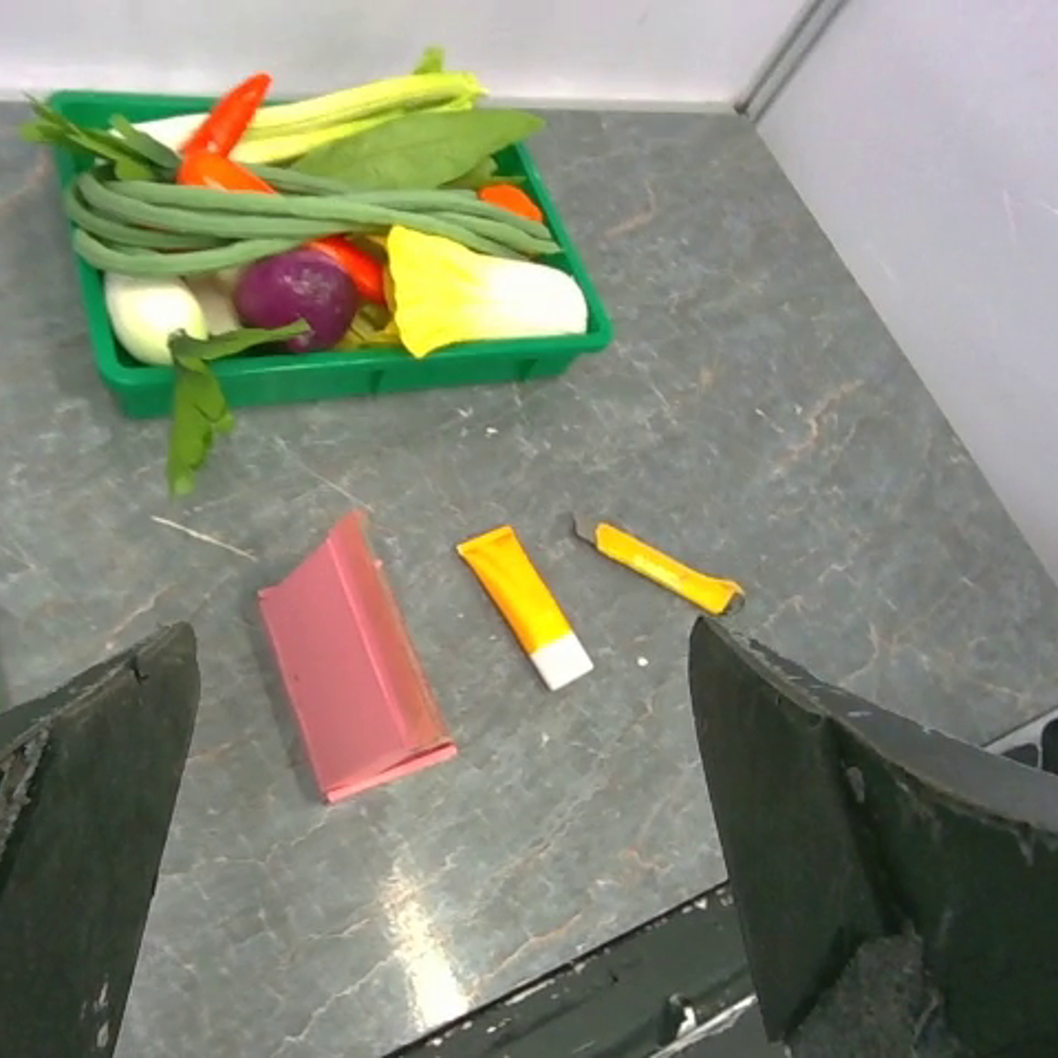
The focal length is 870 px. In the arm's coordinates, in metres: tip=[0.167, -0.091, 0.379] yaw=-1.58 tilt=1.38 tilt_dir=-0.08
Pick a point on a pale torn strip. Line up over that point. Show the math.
Pale torn strip: at (168, 523)
Where the gripper would land: (233, 886)
Gap right in the image ≈ -0.063 m
Gap up in the image ≈ 0.209 m
Image right, in the arm's axes = (cos(yaw), sin(yaw)) = (cos(-1.58), sin(-1.58)) = (-0.009, -1.000)
Image up, in the arm's axes = (-sin(yaw), cos(yaw)) = (1.000, -0.009)
Move = gap right · image right + gap up · image up = -0.063 · (-0.009, -1.000) + 0.209 · (1.000, -0.009) = (0.210, 0.061) m
New position = tip + move = (0.167, -0.091) + (0.210, 0.061) = (0.377, -0.030) m
Length of the move = √(0.210² + 0.061²) = 0.219 m
Lined up already (within 0.02 m)? 0.219 ≥ 0.02, so no
